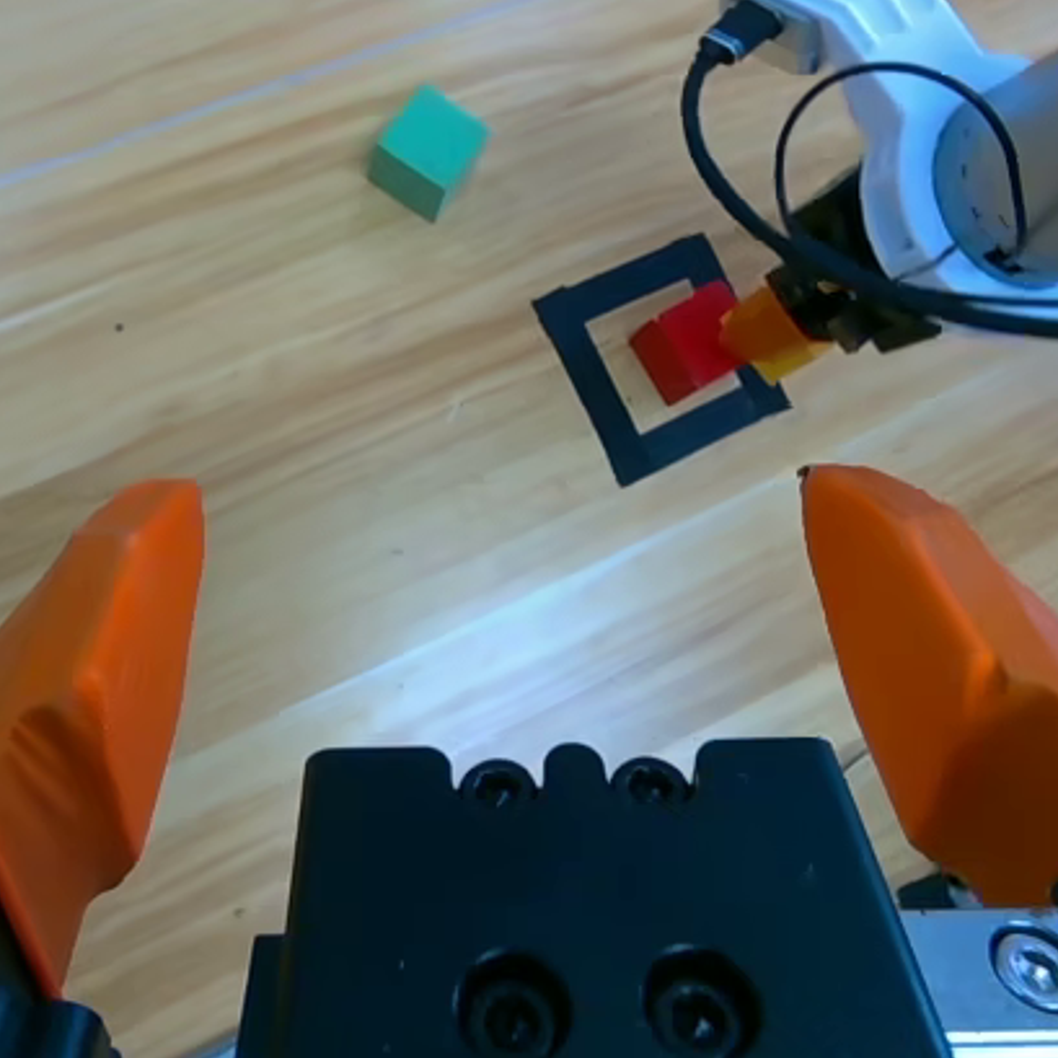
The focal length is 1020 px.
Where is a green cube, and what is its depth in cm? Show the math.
Pixel: (425, 151)
Endpoints: (394, 198), (458, 107)
Apparent size = √((458 - 394)² + (198 - 107)²) = 111 px
Physical size ≈ 5.3 cm
Depth = focal length × physical size / apparent size = 1020 × 5.3 / 111 = 48.7 cm
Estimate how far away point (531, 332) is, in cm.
50.6
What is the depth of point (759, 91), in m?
0.550
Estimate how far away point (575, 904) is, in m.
0.069
